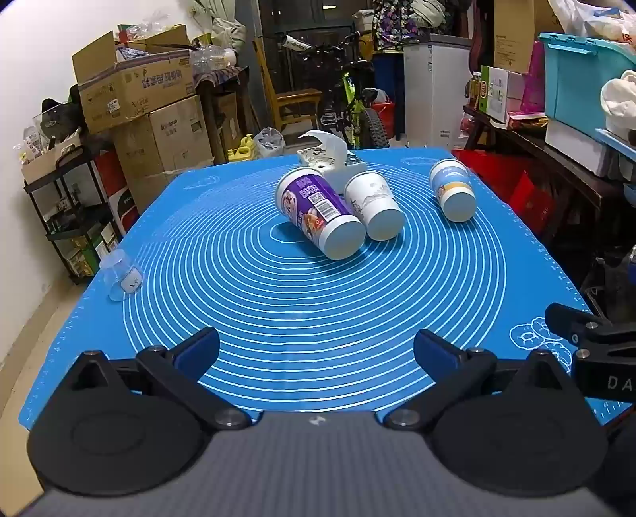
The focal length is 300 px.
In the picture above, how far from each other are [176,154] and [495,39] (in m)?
1.395

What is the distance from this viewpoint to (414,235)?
0.374m

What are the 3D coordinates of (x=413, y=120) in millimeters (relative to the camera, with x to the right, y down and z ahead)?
(615, -899, 1696)

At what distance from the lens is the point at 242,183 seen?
1.879 feet

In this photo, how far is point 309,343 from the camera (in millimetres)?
260

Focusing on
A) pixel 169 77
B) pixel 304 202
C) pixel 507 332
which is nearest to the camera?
pixel 507 332

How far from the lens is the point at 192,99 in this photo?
3.594 ft

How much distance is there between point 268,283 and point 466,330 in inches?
8.45

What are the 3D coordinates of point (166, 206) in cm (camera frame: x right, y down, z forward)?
(-30.5, -10.7, 53.4)

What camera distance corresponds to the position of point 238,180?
59.0cm

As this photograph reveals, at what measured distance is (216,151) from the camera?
1.394 m

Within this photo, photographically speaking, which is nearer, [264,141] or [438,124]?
[438,124]

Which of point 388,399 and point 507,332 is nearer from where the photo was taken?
point 388,399

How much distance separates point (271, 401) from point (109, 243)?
1197mm

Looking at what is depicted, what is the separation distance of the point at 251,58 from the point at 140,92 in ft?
4.260

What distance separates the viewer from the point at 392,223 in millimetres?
352

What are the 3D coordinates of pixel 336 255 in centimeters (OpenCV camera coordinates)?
(2.0, -0.4, 33.6)

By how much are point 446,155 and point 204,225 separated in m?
0.536

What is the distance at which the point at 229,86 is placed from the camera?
1.515m

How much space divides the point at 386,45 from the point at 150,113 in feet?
5.385

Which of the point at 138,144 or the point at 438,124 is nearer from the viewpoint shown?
the point at 138,144

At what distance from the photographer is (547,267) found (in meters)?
0.296

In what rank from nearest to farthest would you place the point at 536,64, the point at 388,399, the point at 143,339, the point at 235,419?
the point at 235,419
the point at 388,399
the point at 143,339
the point at 536,64
